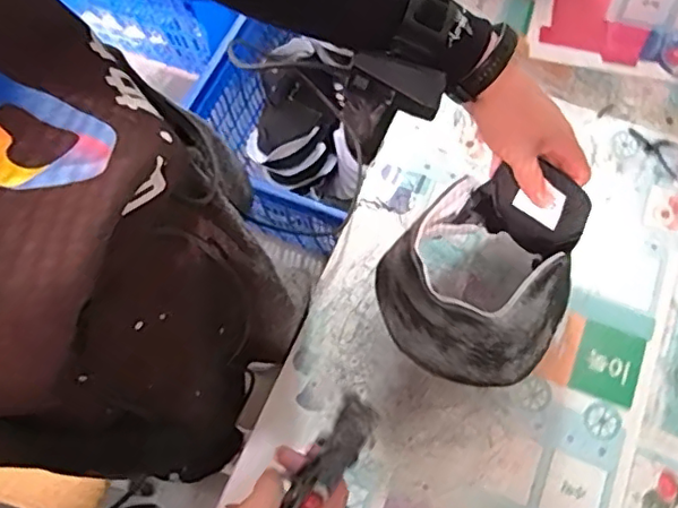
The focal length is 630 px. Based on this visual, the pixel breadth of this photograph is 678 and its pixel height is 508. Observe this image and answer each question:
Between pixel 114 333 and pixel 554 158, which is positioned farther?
pixel 554 158

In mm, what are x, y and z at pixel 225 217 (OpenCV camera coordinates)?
(-89, -29, 514)

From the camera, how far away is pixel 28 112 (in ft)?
1.128

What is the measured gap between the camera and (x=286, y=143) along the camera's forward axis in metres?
1.507

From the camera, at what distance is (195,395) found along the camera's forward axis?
0.599m

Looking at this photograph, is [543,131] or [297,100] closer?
[543,131]

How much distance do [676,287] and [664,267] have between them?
28 millimetres

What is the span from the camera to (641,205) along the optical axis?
77.1cm

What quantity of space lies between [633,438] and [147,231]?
1.772 feet

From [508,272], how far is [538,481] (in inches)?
9.52

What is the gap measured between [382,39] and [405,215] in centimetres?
33.6

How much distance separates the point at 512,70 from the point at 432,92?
70 millimetres

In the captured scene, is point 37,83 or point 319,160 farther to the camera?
point 319,160

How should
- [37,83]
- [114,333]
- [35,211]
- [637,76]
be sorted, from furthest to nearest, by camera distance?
[637,76]
[114,333]
[37,83]
[35,211]

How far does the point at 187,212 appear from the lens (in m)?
0.469

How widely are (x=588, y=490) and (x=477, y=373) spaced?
213mm

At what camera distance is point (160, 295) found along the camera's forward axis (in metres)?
0.461

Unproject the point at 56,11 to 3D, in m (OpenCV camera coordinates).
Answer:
(-0.154, -0.133, 0.366)

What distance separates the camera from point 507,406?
2.236ft

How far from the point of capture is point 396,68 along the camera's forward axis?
45.8cm

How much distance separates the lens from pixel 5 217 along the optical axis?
0.942 feet

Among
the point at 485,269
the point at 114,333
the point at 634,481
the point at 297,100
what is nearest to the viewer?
the point at 114,333

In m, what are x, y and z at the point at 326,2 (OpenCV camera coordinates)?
(-0.008, -0.177, 0.450)
